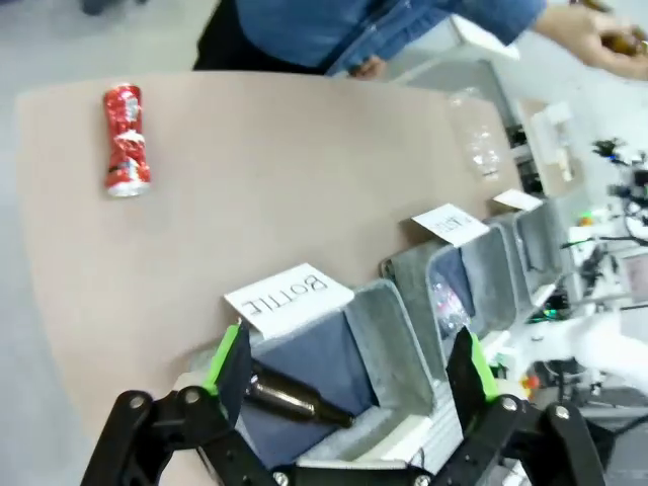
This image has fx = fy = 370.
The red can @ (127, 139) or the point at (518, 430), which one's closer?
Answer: point at (518, 430)
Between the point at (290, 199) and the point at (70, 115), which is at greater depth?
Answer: point at (290, 199)
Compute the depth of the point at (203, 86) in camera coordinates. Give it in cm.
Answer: 44.2
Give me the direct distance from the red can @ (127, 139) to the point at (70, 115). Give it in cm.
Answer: 10.5
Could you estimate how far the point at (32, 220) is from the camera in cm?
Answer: 32.0
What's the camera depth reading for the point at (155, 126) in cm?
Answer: 40.3
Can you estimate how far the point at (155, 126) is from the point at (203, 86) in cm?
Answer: 8.9
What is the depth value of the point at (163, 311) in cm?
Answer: 39.2
